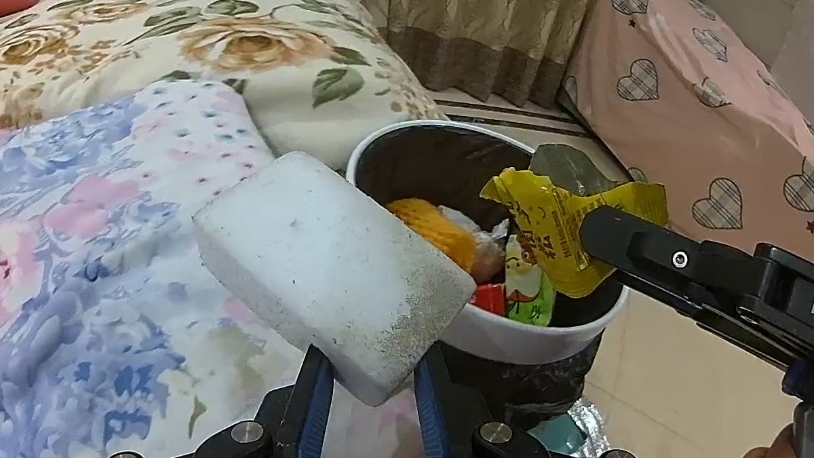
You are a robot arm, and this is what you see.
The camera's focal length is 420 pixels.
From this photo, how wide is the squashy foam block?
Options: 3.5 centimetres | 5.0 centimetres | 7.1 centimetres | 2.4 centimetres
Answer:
5.0 centimetres
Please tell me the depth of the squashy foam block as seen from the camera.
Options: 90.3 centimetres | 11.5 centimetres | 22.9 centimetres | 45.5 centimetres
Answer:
11.5 centimetres
